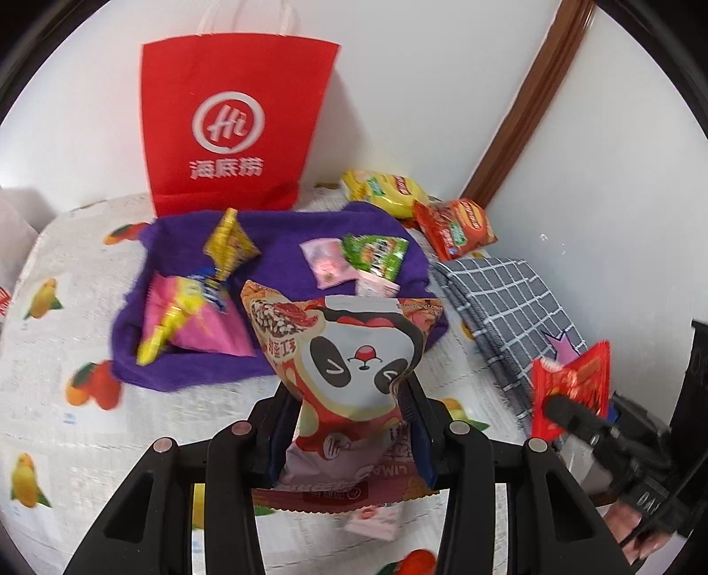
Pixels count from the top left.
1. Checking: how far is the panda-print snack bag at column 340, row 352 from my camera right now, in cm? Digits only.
7.6
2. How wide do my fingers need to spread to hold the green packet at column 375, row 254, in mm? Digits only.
48
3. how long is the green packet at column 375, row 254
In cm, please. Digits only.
8.2
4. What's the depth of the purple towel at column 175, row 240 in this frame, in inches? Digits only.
11.3
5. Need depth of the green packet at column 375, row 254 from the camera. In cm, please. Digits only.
33.5
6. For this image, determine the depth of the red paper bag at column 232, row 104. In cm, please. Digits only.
22.5
